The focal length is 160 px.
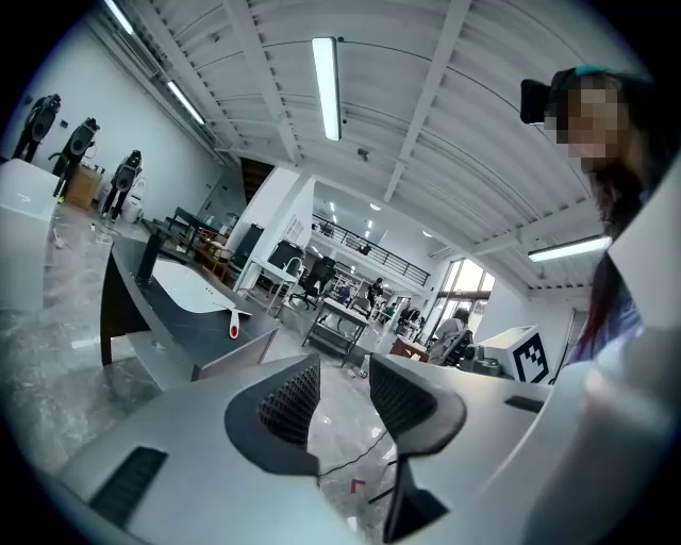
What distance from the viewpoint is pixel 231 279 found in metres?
2.533

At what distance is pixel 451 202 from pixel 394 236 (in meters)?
2.764

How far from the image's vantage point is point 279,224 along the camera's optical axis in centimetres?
258.3

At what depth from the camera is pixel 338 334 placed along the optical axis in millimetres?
2402

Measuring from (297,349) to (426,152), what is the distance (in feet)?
9.727

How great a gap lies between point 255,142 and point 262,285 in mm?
3193

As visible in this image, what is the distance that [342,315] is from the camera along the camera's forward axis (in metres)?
2.264

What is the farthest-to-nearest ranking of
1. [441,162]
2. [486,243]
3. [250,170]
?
[250,170]
[486,243]
[441,162]

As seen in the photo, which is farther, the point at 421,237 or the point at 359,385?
the point at 421,237

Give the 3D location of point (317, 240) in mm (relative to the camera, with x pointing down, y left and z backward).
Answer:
(-1023, 734, -4719)

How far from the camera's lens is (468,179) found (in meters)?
1.474

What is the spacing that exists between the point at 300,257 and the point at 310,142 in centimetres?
202.6

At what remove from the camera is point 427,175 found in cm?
180.8

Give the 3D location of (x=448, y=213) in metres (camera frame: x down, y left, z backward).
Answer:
(-0.983, -1.717, -2.235)

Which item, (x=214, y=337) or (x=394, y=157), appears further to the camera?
(x=394, y=157)

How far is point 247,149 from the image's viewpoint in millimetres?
2896

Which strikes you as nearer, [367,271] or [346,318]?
[346,318]

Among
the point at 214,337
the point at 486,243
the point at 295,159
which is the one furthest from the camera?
the point at 295,159

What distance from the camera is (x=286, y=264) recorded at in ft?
8.929

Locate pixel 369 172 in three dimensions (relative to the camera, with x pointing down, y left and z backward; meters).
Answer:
(-1.668, -0.454, -2.375)

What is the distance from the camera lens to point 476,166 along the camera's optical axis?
1.262m

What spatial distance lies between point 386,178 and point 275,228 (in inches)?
79.55

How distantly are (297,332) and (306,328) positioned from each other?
179 mm
